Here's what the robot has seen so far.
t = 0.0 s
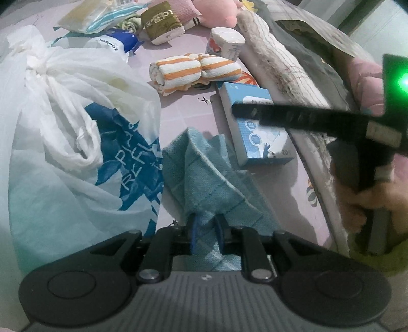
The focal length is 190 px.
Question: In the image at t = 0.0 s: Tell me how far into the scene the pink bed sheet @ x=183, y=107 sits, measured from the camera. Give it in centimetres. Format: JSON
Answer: {"result_cm": 21.5}

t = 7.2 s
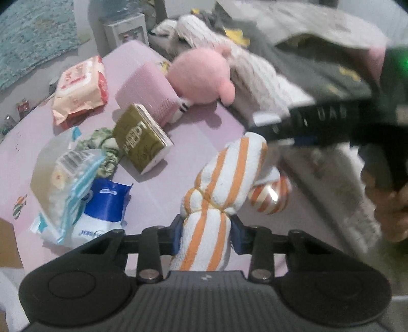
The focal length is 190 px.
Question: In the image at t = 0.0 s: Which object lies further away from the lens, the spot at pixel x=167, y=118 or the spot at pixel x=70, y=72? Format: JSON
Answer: {"result": "spot at pixel x=167, y=118"}

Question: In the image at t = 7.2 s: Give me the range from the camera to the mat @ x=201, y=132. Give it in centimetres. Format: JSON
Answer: {"result_cm": 26.3}

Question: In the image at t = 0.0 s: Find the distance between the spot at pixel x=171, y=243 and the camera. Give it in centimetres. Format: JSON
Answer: {"result_cm": 8.6}

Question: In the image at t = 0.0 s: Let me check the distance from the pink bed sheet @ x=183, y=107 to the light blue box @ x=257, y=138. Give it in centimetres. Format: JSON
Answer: {"result_cm": 9.3}

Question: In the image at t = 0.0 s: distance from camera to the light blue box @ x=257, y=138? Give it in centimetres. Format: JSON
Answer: {"result_cm": 20.2}

